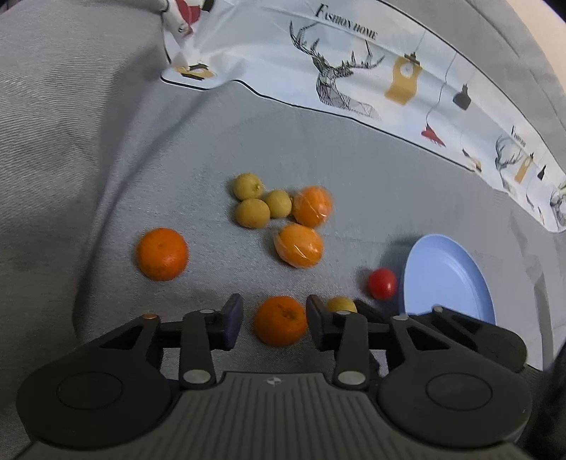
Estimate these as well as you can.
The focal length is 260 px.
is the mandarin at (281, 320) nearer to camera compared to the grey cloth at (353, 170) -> yes
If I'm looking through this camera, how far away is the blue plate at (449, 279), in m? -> Depth: 0.287 meters.
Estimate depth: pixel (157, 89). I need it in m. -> I'd say 0.269 meters.
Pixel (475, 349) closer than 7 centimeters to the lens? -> no
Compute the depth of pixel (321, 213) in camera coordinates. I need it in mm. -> It's 235 millimeters away.
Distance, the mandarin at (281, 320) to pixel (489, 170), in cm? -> roughly 71.6 centimeters
